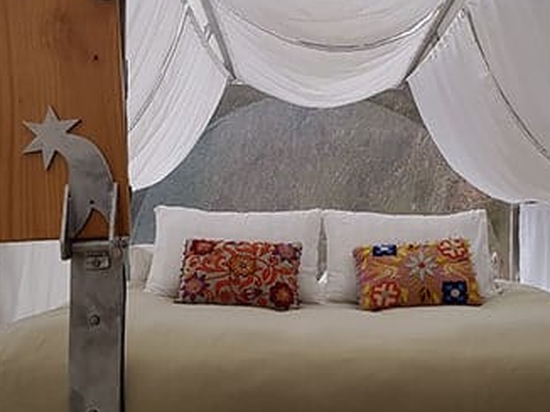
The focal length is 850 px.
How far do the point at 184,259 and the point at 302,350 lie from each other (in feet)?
4.77

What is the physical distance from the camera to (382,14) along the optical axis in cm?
298

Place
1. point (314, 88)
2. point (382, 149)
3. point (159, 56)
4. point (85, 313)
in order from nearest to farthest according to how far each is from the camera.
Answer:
point (85, 313)
point (159, 56)
point (314, 88)
point (382, 149)

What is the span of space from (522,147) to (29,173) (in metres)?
2.37

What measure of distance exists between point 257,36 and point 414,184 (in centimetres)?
257

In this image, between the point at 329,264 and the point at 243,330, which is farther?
the point at 329,264

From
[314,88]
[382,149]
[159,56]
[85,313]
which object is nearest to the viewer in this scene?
[85,313]

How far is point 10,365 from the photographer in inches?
67.5

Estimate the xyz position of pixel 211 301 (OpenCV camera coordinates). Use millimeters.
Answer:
(-213, 323, 2933)

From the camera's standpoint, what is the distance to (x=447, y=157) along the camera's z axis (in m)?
4.39

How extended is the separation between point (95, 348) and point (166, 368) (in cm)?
14

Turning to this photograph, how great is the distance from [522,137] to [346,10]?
3.16 ft

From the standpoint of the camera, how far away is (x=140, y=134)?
3.52m

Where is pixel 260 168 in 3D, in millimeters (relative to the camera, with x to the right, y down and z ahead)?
(-96, -266, 5976)

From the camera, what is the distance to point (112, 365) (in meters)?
1.63

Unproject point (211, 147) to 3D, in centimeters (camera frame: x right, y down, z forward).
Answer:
(-43, -40, 595)

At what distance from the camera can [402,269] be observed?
303cm

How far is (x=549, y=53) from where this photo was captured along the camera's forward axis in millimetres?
2693

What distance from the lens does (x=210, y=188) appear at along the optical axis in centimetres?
595

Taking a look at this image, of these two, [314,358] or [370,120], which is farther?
[370,120]

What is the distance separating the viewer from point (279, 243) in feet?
10.4

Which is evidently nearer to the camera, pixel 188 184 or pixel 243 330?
pixel 243 330

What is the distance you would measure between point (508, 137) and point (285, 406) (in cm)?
214
